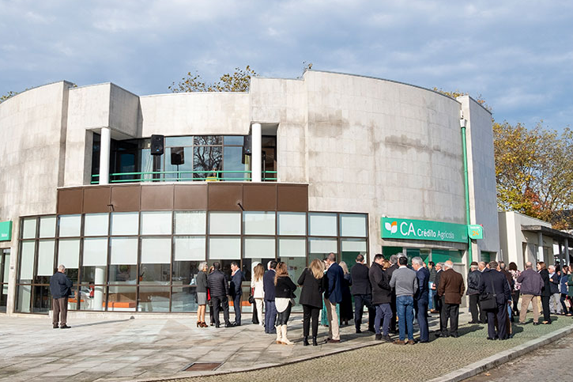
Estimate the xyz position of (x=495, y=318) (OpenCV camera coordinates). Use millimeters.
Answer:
(4613, 2817, 14516)

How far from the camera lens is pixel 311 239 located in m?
23.1

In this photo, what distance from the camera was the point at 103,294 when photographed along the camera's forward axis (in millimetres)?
22281

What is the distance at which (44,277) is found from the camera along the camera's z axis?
23637mm

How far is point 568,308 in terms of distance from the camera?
21385 millimetres

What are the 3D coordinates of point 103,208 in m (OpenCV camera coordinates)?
(-6.79, 0.65, 22.88)

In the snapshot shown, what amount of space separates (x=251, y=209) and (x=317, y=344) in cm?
994

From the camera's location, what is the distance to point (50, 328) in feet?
59.8

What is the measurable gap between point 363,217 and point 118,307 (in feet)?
31.7

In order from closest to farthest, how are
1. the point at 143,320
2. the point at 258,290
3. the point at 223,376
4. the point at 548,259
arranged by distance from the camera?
the point at 223,376 → the point at 258,290 → the point at 143,320 → the point at 548,259

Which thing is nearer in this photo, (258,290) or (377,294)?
(377,294)

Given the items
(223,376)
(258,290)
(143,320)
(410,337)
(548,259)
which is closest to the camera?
(223,376)

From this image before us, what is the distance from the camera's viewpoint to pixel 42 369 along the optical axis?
34.4 feet

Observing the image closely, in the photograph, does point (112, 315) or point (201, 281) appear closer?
point (201, 281)

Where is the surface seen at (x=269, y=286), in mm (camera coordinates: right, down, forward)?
(-422, 2228, 14740)

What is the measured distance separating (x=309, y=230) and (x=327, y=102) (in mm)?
5060

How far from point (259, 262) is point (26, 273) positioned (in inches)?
376

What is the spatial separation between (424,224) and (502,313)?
11.1 m

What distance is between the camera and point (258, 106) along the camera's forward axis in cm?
2404

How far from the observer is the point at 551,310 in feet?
72.0

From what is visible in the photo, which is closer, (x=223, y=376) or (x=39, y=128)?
(x=223, y=376)

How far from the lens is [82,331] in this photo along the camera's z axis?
17005mm

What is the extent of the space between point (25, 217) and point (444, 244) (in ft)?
56.1
